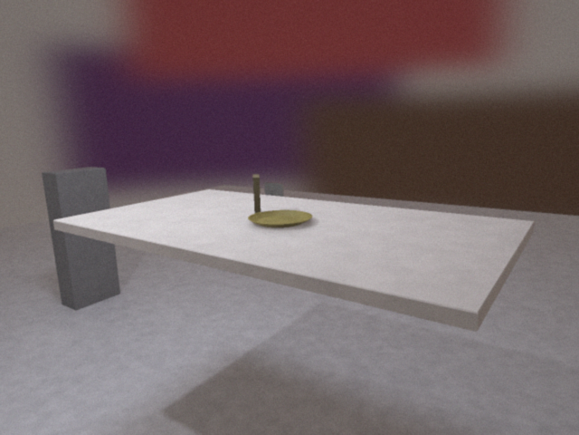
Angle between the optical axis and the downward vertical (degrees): 77
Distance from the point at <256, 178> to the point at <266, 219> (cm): 12
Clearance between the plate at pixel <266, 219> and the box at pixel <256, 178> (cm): 1
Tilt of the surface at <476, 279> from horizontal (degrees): 0
